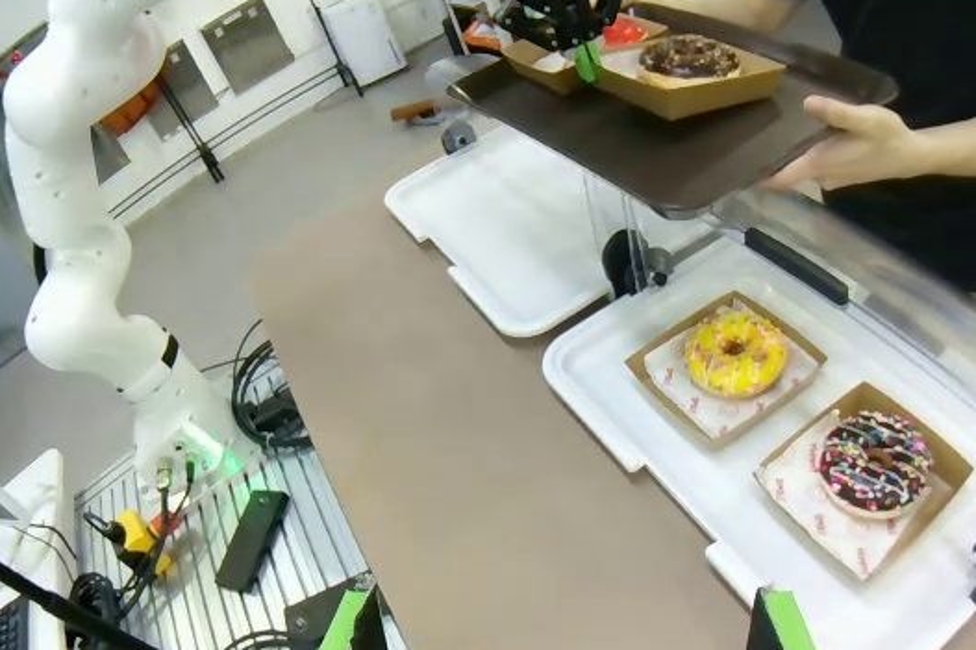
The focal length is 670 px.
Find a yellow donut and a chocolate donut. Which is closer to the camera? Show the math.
Yellow donut: pixel (736, 352), depth ≈ 60.3 cm
Chocolate donut: pixel (875, 458), depth ≈ 48.5 cm
Depths: 48.5 < 60.3
Closer: chocolate donut
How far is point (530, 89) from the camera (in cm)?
62.5
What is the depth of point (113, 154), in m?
3.26
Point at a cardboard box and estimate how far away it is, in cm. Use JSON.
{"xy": [676, 102], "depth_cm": 49.2}
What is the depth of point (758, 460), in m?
0.55
